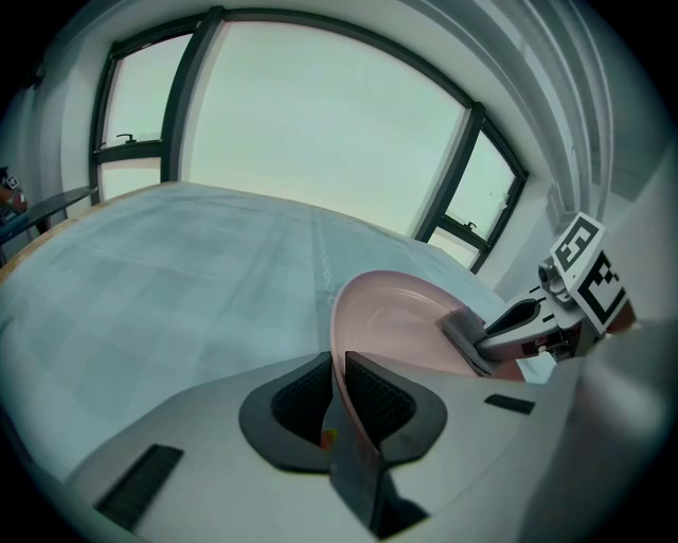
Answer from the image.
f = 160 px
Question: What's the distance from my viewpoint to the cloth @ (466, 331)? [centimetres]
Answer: Estimated at 15.5 centimetres.

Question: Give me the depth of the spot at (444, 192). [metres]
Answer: Its depth is about 0.855 metres.

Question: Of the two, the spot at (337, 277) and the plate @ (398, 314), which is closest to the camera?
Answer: The closer one is the plate @ (398, 314).

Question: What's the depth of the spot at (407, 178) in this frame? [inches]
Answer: Roughly 34.1 inches from the viewpoint.

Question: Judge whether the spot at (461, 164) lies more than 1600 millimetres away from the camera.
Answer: No.

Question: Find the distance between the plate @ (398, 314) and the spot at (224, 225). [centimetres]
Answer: It's about 32.2 centimetres.

